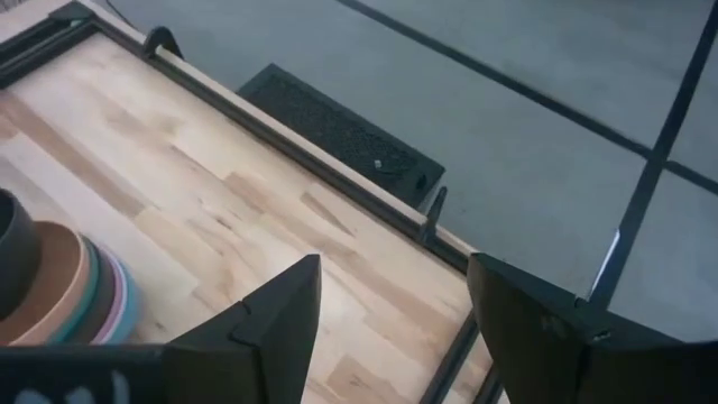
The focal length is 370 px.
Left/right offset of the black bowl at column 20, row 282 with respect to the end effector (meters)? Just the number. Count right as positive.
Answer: -0.300
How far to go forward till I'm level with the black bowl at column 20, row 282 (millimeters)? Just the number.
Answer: 168
